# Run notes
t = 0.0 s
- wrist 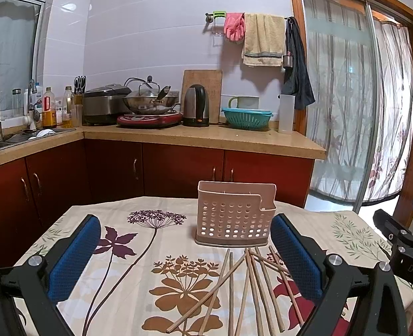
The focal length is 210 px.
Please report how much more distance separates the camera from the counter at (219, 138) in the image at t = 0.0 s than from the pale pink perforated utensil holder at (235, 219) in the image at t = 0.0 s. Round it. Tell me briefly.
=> Roughly 14 inches.
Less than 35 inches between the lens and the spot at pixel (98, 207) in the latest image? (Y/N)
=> Y
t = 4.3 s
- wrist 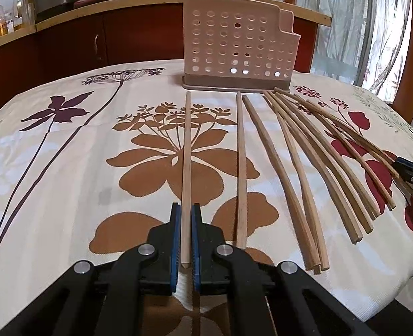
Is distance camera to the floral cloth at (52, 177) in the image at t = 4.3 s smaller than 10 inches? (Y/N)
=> Y
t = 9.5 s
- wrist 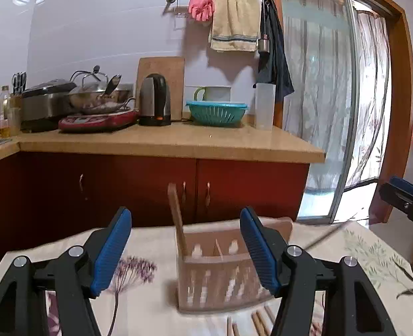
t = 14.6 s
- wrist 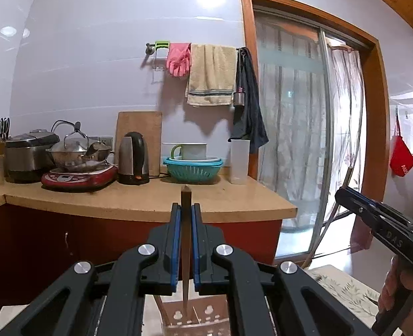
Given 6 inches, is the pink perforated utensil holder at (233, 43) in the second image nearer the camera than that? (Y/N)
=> N
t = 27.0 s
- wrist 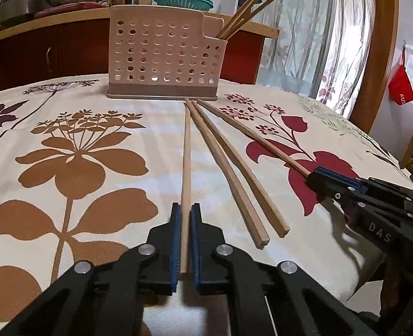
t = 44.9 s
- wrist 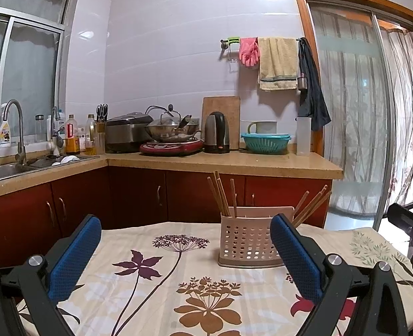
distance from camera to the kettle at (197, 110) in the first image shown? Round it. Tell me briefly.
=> About 42 inches from the camera.
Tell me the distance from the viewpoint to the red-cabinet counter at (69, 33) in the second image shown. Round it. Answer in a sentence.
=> It's about 21 inches away.
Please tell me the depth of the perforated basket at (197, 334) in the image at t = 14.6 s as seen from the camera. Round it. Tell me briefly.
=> Approximately 10 inches.
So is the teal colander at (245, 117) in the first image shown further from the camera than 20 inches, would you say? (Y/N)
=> Y
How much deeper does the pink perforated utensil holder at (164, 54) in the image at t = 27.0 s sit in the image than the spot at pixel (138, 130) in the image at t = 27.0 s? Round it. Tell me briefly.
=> Looks like 2 inches.
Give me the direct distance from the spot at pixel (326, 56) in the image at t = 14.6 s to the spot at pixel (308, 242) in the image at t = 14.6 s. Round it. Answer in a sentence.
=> I'd say 62 inches.
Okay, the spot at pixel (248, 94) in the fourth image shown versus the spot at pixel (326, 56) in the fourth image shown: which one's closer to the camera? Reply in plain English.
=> The spot at pixel (248, 94) in the fourth image shown, by the look of it.
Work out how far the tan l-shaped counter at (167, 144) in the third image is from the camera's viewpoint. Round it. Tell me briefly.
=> 23 inches or so.
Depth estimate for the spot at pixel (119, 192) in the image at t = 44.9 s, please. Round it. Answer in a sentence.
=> I'd estimate 41 inches.
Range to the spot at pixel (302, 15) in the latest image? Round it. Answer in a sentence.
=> Its depth is about 41 inches.
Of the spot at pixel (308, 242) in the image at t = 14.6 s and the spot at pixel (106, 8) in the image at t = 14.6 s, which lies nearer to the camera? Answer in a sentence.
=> The spot at pixel (106, 8) in the image at t = 14.6 s is nearer the lens.
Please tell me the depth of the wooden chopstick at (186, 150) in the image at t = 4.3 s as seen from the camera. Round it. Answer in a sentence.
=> It's roughly 7 inches from the lens.
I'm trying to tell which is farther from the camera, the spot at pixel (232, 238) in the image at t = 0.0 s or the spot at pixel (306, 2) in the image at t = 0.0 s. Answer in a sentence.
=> I'd go with the spot at pixel (306, 2) in the image at t = 0.0 s.
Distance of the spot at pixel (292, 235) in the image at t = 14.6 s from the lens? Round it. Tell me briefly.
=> About 61 inches from the camera.
